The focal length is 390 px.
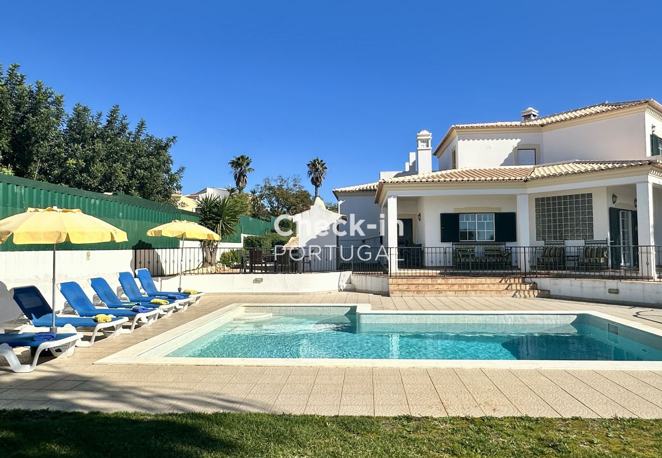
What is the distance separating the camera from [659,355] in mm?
6976

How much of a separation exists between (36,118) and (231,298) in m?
18.5

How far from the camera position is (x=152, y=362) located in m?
5.95

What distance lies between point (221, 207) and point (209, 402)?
13.9 m

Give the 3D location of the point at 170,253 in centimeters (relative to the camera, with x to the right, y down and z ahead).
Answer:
(-632, 96, 1528)

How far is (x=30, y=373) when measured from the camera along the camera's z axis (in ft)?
18.0

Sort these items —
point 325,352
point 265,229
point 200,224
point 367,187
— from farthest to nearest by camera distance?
point 265,229 > point 367,187 > point 200,224 > point 325,352

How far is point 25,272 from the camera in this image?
8.16 meters

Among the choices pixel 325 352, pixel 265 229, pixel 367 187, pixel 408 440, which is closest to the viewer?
pixel 408 440

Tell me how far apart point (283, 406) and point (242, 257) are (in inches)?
452

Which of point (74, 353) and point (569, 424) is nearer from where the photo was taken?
point (569, 424)

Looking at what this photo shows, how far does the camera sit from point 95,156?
83.7 ft

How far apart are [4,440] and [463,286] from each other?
1315 cm

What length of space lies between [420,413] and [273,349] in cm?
456

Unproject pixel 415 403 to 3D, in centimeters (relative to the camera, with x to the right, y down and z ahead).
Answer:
(95, 196, 435)

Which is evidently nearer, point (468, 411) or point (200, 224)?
point (468, 411)

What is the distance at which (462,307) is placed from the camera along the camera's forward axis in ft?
37.1

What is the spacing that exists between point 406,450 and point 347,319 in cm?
803

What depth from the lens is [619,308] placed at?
11336 mm

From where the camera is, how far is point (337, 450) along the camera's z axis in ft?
10.5

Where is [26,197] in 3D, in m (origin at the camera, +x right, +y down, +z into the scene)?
(-6.49, -0.67, 8.27)

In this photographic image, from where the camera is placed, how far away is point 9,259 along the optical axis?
781cm

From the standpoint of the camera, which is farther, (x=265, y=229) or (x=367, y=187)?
(x=265, y=229)
